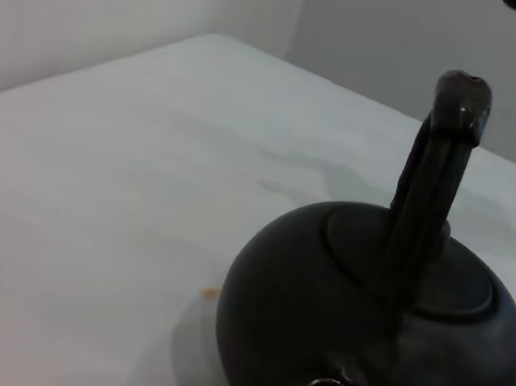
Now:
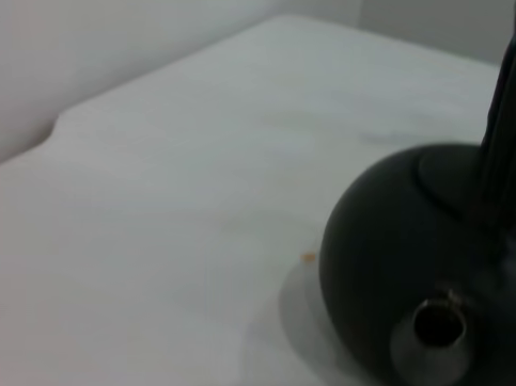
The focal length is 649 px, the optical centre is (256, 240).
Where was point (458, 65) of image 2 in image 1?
[377, 111]
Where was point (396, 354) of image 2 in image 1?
out of view
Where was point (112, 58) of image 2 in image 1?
[29, 53]
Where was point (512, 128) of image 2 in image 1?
[420, 208]
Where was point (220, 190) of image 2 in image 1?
[128, 211]
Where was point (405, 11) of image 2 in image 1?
[333, 47]
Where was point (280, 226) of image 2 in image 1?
[185, 257]
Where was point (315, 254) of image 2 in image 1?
[216, 292]
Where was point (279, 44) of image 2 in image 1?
[207, 62]
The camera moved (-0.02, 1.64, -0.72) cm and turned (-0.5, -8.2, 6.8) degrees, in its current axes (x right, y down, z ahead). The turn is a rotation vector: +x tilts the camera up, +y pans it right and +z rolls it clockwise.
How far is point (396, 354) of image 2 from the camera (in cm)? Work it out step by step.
Same point in image 1: out of view, so can't triangulate
Estimated depth ~ 22.6 cm
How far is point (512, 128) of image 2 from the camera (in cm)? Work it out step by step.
Same point in image 1: (420, 208)
Lens distortion: small
Corrected for the turn = (420, 208) rotated by (0.5, 8.2, -6.8) degrees = (518, 175)
Shift in y = 175 - 128 = 47 px
Pixels from centre = 175 - 240 = -65 px
Depth = (focal length * move down - pixels from centre * move ahead) / shift = (649 * 1.64 - (-65) * (-0.72)) / 47 = (1064.36 - 46.8) / 47 = 1017.56 / 47 = 21.7 cm
